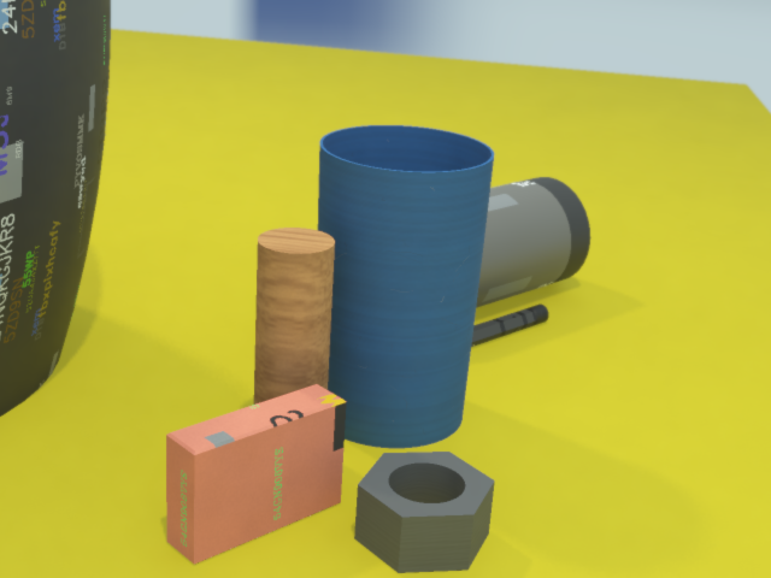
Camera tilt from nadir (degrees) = 68
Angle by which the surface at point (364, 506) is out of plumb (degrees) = 0
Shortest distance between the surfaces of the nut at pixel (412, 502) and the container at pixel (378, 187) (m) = 0.038
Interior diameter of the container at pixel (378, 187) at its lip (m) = 0.060
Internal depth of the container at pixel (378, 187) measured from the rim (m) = 0.103
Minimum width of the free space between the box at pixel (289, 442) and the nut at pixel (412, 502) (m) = 0.012
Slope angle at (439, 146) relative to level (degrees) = 89
